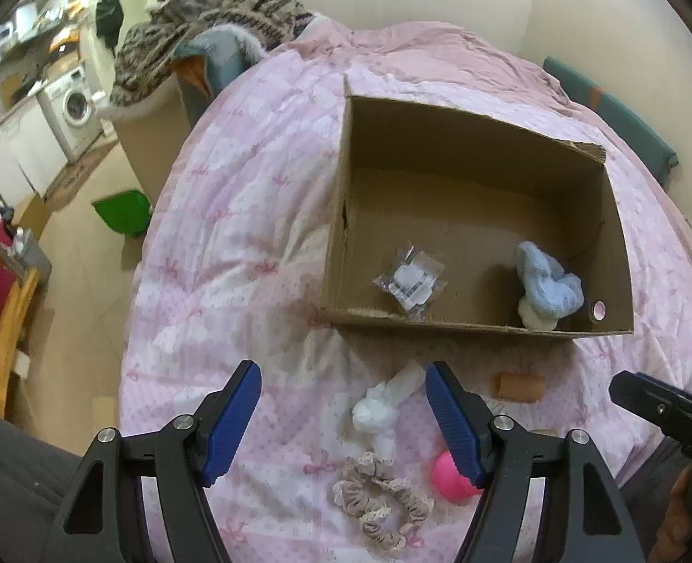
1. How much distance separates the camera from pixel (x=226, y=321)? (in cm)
24.1 cm.
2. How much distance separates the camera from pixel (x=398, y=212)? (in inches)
It's about 11.6 in away.
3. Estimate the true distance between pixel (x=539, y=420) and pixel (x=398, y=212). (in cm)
They're about 25.3 cm apart.
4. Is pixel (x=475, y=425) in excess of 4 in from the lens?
No.
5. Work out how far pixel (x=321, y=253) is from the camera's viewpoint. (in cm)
It's about 29.4 cm away.
